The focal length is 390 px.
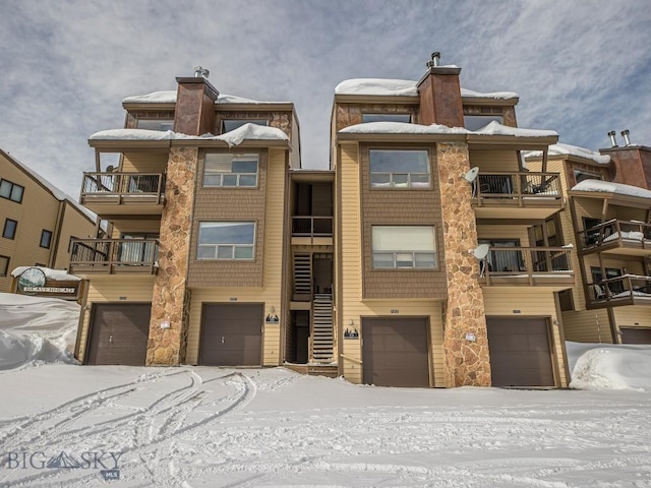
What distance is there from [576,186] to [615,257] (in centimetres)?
439

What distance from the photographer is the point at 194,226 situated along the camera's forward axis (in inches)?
610

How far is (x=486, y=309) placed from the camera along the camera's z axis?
48.8 feet

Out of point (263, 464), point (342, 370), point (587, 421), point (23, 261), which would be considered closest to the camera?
point (263, 464)

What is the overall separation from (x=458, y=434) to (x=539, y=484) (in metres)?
2.24

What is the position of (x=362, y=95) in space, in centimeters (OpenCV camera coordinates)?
(170, -683, 1777)

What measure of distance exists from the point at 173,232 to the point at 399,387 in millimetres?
10403

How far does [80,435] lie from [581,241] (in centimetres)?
2331

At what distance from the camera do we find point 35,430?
18.9 ft

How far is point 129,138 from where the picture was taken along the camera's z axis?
15992mm

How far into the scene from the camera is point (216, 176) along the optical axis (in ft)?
53.3

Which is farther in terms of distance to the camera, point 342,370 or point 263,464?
point 342,370

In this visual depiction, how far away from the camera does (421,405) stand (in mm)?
8859

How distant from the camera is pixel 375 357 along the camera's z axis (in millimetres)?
14477

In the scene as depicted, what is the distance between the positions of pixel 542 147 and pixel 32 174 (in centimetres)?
3237

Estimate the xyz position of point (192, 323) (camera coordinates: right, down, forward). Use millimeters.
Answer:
(-5205, 3131, 15188)

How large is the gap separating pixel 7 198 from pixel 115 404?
25.4 m

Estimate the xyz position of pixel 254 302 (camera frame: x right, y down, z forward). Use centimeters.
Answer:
(-280, 231, 1533)

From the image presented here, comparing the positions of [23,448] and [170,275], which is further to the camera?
[170,275]

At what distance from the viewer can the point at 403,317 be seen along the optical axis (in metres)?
14.8

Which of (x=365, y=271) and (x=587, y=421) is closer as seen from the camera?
(x=587, y=421)

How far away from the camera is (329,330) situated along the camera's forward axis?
1714cm

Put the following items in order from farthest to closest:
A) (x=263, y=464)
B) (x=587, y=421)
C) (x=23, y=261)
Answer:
(x=23, y=261)
(x=587, y=421)
(x=263, y=464)
